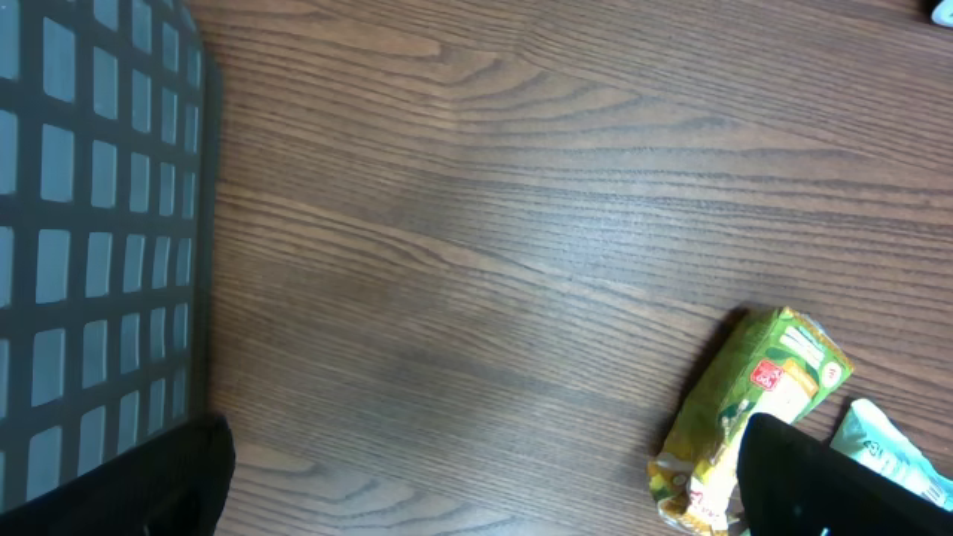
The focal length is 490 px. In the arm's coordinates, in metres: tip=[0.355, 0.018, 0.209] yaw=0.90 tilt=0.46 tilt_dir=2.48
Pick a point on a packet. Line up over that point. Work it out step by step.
Packet: at (779, 367)
Going straight down, the gripper lands at: (478, 322)
Error right in the picture ≈ 0.166 m
Error up in the picture ≈ -0.018 m
Picture right, in the arm's axes = (cos(yaw), sin(yaw)) = (cos(0.90), sin(0.90)) = (0.622, 0.783)
Picture up, in the arm's axes = (-sin(yaw), cos(yaw)) = (-0.783, 0.622)
Move = error right × picture right + error up × picture up = 0.166 × (0.622, 0.783) + (-0.018) × (-0.783, 0.622) = (0.117, 0.119) m
Target = tip + move = (0.355, 0.018) + (0.117, 0.119) = (0.472, 0.137) m
Distance to move = √(0.117² + 0.119²) = 0.167 m
Already lined up (within 0.02 m)? 0.167 ≥ 0.02, so no
